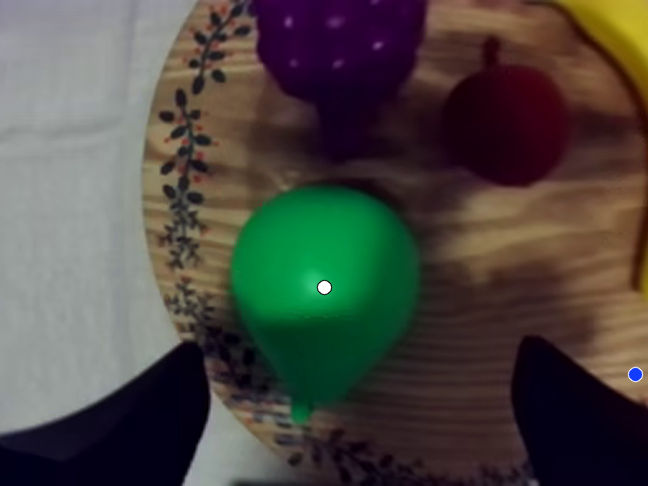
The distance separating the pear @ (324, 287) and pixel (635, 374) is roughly 15 centimeters.
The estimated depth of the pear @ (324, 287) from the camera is 15 centimeters.
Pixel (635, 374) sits 18 centimeters from the camera.
